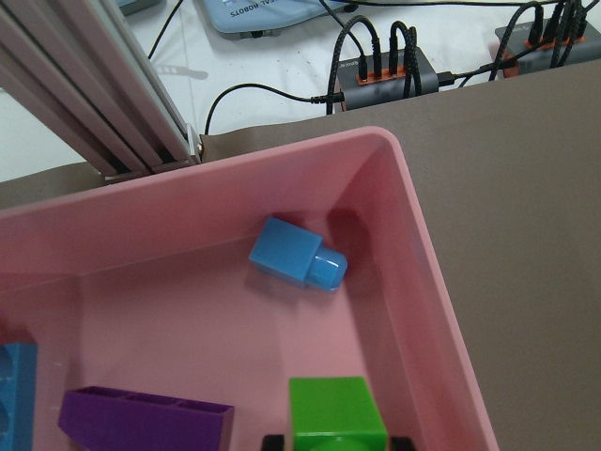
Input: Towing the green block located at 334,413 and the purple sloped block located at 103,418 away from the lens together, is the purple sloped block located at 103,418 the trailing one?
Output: no
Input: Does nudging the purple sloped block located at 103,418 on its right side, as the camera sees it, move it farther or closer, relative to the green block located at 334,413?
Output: farther
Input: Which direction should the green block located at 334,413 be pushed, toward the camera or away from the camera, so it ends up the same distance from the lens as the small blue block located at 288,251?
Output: away from the camera
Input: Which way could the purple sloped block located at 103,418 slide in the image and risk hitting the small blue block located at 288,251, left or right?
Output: right
